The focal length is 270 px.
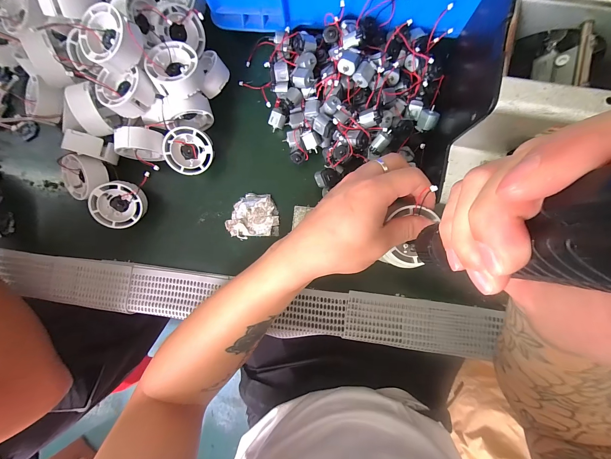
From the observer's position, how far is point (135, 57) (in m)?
0.27

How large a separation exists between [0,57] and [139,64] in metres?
0.23

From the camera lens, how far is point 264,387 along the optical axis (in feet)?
1.36

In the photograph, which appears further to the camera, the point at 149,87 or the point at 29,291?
the point at 29,291

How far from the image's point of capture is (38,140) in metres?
0.37

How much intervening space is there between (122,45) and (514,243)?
35.3 cm

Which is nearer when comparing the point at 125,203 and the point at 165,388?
the point at 165,388

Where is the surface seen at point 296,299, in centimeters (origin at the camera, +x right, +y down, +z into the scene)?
(-1.1, 8.7, 32.8)

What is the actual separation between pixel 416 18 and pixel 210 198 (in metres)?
0.32

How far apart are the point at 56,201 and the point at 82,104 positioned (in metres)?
0.16

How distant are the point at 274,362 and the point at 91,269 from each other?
11.54 inches

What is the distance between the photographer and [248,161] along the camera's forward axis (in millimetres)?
352

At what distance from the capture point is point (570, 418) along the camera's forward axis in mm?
207

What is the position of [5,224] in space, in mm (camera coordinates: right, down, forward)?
(-404, -7, 357)

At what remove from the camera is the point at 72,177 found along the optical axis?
328 millimetres

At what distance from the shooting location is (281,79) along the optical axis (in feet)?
1.02

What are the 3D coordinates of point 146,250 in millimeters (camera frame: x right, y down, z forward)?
(-212, 28, 352)

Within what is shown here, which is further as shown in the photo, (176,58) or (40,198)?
(40,198)

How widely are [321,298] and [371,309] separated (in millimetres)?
63

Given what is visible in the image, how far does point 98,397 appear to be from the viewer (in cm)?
50.8

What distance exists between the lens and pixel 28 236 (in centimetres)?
36.0
